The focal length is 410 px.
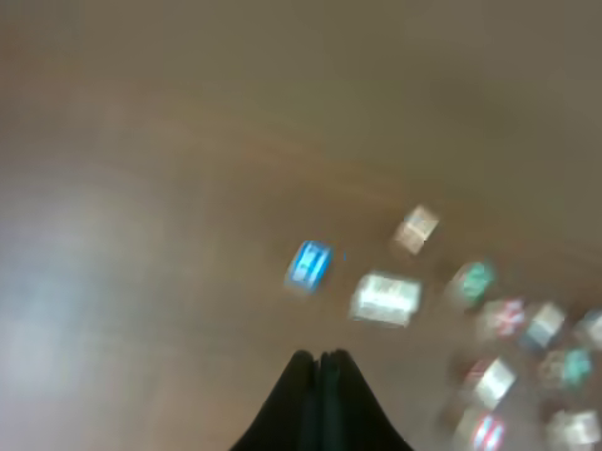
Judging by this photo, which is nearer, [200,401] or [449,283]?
[200,401]

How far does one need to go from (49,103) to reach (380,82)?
340mm

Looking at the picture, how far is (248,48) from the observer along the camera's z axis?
0.365 meters

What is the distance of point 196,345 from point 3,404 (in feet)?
0.517

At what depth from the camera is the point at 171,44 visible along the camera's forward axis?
0.390 m

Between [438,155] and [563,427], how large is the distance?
34.0 cm

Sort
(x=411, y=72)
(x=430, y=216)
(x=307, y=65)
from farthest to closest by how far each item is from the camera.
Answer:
(x=430, y=216) → (x=307, y=65) → (x=411, y=72)

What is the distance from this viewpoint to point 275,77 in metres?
0.391

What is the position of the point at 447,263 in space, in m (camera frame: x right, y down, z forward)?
(0.175, 0.046, 0.479)

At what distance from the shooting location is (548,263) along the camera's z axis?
0.514m

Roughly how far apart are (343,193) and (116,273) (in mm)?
254

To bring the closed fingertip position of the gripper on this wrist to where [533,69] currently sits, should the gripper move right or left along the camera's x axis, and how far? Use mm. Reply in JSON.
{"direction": "right", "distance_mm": 175}

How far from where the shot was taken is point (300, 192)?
46.6 cm

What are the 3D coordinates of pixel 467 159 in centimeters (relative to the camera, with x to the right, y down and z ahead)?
(18.0, -7.1, 43.1)

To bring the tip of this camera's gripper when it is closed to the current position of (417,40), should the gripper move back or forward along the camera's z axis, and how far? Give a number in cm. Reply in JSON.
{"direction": "forward", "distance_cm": 21.4}

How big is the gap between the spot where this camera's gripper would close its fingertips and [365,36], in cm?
29.2

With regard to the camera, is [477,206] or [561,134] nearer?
[561,134]

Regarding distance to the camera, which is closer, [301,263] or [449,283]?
[301,263]

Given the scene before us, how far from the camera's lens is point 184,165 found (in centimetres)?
44.6

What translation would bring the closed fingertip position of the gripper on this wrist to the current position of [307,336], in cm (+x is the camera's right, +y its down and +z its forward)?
(0.3, 8.0, 32.3)

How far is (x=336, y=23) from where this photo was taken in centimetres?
31.4

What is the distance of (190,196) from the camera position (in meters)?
0.437

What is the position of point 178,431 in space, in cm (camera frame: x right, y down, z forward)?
(-10.9, 18.5, 36.8)

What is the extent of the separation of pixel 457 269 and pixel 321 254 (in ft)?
0.592

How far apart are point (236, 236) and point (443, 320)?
0.822ft

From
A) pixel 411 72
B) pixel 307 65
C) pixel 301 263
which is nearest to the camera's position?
pixel 411 72

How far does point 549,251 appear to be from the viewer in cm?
52.1
